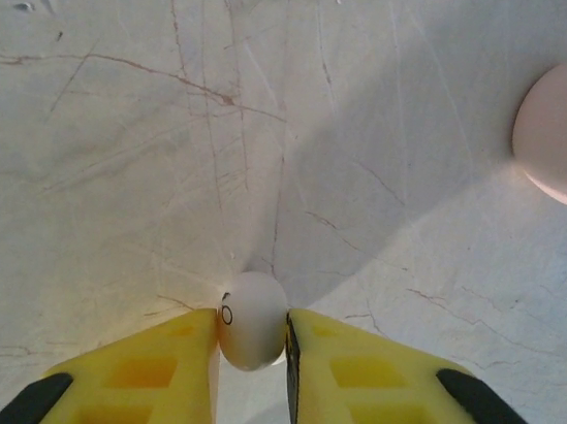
The gripper-frame move from the fingertips to the small white earbud seen at x=253, y=319 is 0.0 in right, 0.3 in up and 0.2 in back.
